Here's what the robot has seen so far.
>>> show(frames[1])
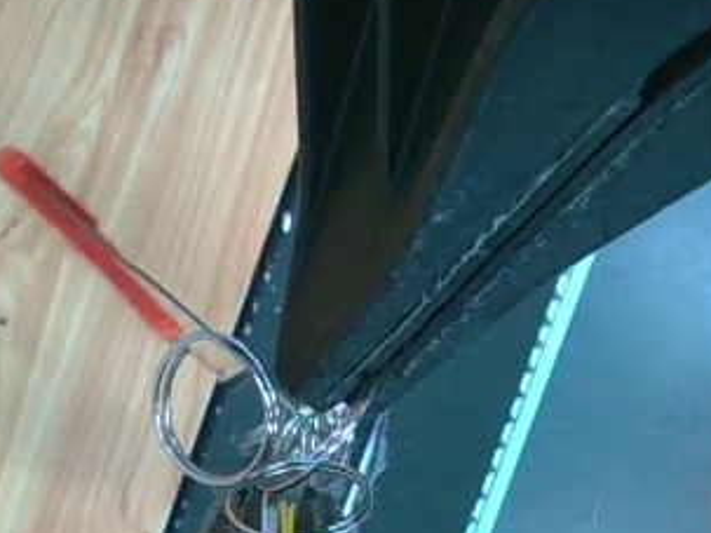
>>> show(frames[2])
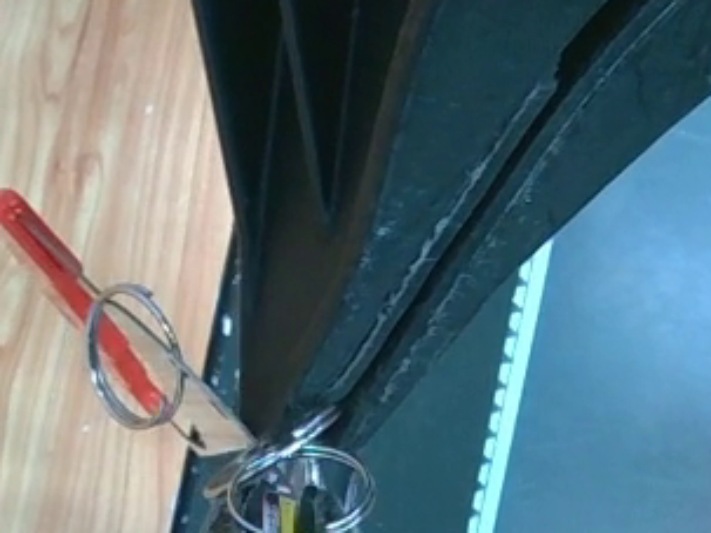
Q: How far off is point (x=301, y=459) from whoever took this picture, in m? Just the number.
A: 0.144
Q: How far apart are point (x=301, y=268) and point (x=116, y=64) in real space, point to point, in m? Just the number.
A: 0.258
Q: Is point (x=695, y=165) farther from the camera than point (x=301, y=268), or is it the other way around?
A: point (x=695, y=165)
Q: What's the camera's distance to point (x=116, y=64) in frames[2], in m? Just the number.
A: 0.373
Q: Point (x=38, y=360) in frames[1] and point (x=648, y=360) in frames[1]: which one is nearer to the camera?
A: point (x=38, y=360) in frames[1]
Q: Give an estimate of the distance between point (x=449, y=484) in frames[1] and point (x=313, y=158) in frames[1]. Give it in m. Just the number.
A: 0.285
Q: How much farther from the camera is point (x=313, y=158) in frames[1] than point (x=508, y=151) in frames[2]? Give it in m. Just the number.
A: 0.031
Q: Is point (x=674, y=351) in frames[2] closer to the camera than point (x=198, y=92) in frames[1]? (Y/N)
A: N
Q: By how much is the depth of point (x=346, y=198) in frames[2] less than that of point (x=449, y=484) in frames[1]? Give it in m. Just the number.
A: 0.281
